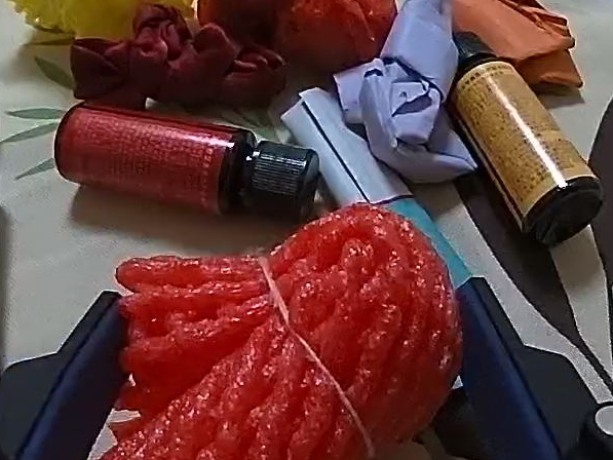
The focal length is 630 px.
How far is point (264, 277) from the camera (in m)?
0.109
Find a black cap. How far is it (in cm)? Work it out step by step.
Position in the image: (279, 177)
Endpoints: (241, 173), (317, 186)
Apparent span = √((317 − 241)² + (186 − 173)²) = 77 px
Physical span ≈ 1.9 cm
Depth = focal length × physical span / apparent span = 630 × 1.9 / 77 = 15.5 cm
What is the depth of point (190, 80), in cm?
19.1
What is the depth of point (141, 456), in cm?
9.0
